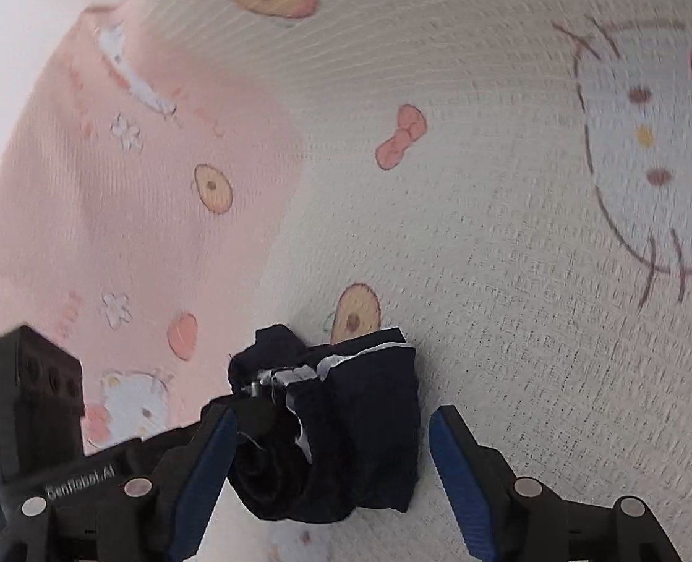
Operator: How far off is the sheet at pixel (553,315) from whoever took this picture?
Robot: Roughly 0.155 metres.
Operator: Where along the depth axis is pixel (540,299), counting from the camera?
Robot: Roughly 0.162 metres.
Operator: How far back from the lens is pixel (358,227)?
Robot: Roughly 0.280 metres.
Operator: Using depth, how far is pixel (401,407) from the sheet at pixel (553,315)?
Robot: Roughly 0.085 metres.
Operator: does pixel (481,175) exceed 0.11 metres in distance from the camera
True or false?
Robot: True.
Operator: How far away does pixel (480,320) sit from the point where this was shot?
Robot: Roughly 0.185 metres.
Operator: Looking at this photo, what's the depth of pixel (366,388)?
Robot: Roughly 0.174 metres.
Operator: How far is pixel (366,388) to pixel (480,320)?
Robot: Roughly 0.066 metres.
